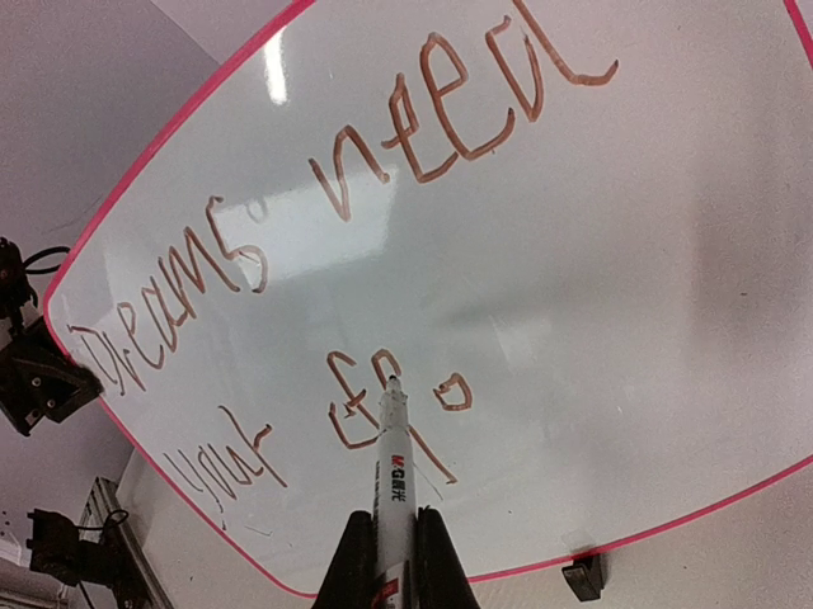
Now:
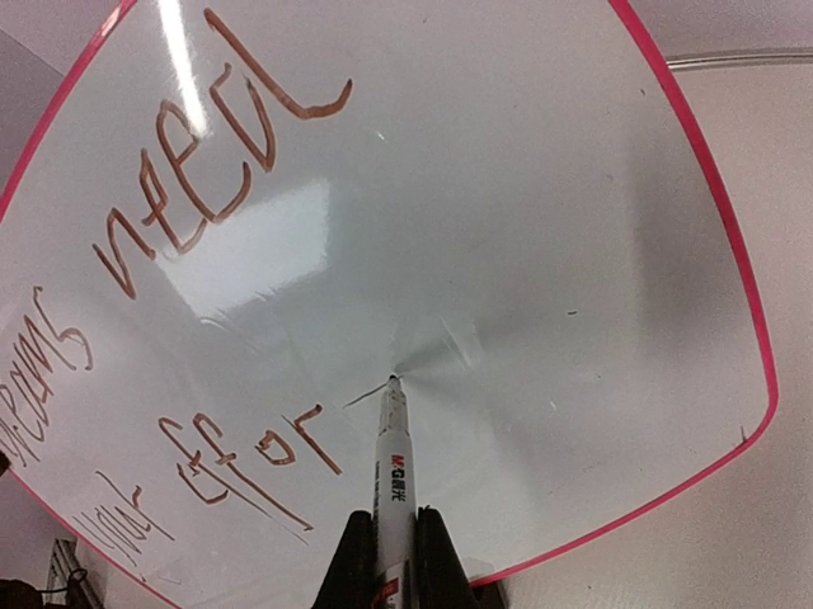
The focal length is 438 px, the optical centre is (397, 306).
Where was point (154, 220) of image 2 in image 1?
[396, 144]
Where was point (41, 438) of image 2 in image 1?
[158, 365]
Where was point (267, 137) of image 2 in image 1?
[536, 91]
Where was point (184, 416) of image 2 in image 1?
[363, 352]
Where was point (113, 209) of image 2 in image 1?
[347, 127]
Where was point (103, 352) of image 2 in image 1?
[284, 274]
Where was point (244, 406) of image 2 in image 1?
[438, 346]
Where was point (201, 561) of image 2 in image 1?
[309, 512]
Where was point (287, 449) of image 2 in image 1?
[467, 395]
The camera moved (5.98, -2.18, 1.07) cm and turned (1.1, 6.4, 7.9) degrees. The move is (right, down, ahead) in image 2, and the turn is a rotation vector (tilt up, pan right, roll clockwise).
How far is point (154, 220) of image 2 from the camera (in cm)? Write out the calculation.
Match in image 1: (396, 144)
Lens distortion: too large to triangulate
Depth by eye ≈ 13.3 cm
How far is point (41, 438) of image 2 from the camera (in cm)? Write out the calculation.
Match in image 1: (158, 365)
Lens distortion: too large to triangulate
Depth by eye ≈ 19.2 cm
